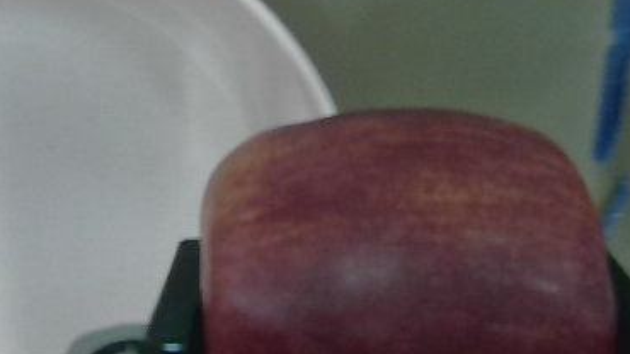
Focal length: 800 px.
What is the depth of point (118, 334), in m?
0.12
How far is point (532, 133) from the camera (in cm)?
14.4
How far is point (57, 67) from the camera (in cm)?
22.2
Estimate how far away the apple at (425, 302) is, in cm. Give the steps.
Real span ≈ 6.3 cm
Opposite edges: (203, 302), (613, 302)
Span in the image = 613 - 203 = 410 px
Distance from the camera = focal length × real span / span in the image = 800 × 6.3 / 410 = 12.3 cm
